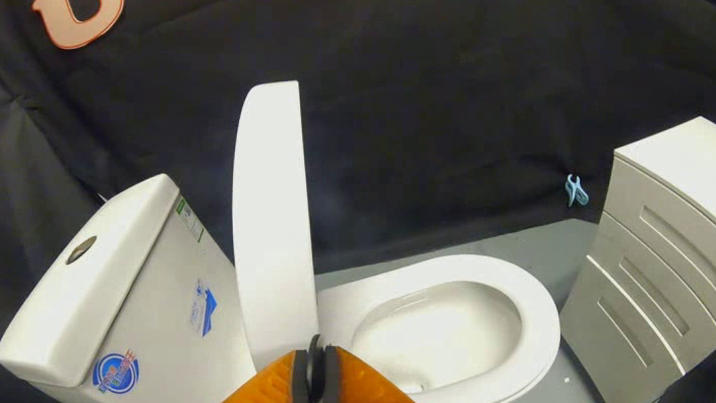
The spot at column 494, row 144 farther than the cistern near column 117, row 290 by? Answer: ~0.775 metres
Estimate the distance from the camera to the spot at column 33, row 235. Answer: ~0.587 metres
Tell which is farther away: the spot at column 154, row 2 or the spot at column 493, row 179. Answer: the spot at column 493, row 179
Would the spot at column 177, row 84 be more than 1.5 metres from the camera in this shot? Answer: no
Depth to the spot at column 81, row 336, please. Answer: ~0.168 metres
